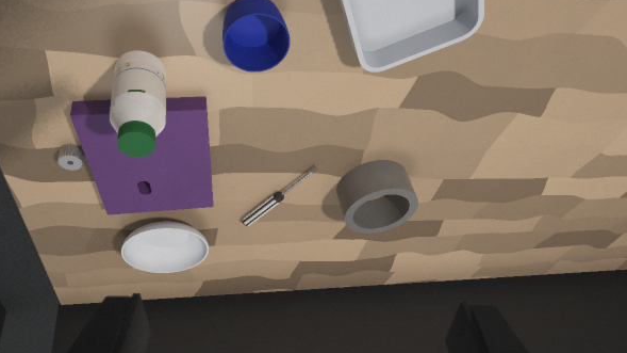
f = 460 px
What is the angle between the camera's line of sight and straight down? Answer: 52 degrees
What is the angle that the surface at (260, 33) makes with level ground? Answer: 0 degrees
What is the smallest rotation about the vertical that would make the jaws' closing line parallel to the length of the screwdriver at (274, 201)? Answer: 47 degrees
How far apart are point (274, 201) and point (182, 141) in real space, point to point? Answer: 17 cm
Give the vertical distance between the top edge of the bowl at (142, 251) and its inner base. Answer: 3 cm
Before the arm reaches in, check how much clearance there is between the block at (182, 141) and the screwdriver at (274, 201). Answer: 6 cm
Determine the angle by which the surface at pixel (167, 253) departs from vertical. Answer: 60 degrees
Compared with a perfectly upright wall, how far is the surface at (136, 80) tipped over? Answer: 0 degrees
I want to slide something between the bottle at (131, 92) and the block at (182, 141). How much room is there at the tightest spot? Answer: 1 cm
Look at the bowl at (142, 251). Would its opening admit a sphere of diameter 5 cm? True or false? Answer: true
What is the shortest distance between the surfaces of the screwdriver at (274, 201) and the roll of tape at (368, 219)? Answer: 5 cm
